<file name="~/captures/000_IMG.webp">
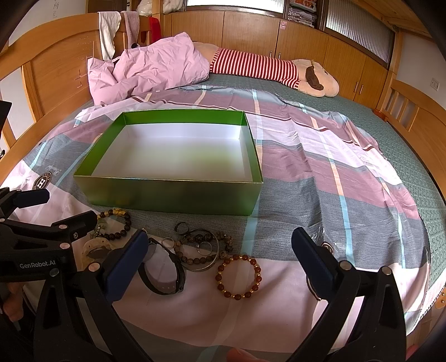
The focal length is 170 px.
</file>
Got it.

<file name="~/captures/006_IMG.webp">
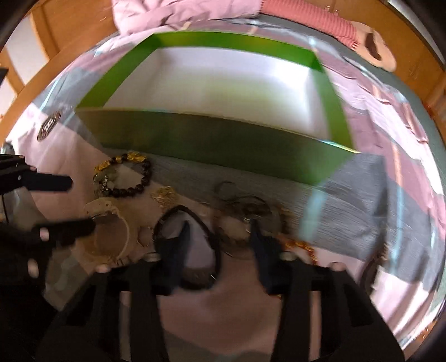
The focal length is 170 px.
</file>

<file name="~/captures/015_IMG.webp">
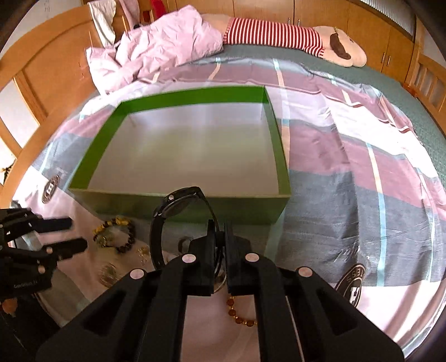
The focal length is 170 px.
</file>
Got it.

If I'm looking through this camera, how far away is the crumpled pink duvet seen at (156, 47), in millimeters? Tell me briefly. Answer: Maybe 463 mm.
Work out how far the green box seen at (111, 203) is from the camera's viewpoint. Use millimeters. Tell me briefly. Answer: Looks like 182 mm.
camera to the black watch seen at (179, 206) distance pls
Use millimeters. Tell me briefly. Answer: I'd say 121 mm.
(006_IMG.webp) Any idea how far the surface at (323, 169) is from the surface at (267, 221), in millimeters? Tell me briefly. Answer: About 73 mm.
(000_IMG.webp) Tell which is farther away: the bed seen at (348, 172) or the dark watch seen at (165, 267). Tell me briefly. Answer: It's the bed.
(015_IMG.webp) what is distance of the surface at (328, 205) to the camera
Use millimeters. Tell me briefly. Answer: Close to 200 mm.
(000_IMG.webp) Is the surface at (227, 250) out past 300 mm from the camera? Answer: no
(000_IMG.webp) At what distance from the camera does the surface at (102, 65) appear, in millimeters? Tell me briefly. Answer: About 471 mm from the camera.
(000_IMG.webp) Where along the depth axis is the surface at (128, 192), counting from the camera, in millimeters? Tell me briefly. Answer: Roughly 211 mm from the viewpoint.
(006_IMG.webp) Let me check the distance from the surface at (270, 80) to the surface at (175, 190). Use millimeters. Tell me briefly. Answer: They're about 233 mm apart.
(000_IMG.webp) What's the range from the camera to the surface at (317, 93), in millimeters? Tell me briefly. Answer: Depth: 759 mm.
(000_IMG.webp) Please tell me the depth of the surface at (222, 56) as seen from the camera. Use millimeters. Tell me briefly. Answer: Somewhere near 818 mm.
